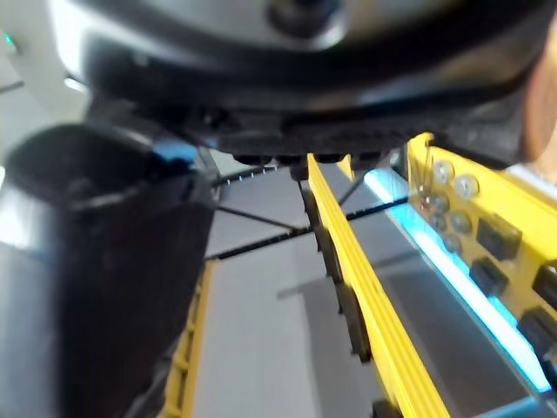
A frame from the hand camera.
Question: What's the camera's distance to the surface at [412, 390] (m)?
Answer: 0.425 m

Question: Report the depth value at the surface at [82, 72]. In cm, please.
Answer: 4.2 cm

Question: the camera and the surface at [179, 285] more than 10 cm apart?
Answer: no

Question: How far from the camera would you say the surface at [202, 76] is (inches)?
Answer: 1.7 in

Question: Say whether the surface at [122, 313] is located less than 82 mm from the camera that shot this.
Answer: yes

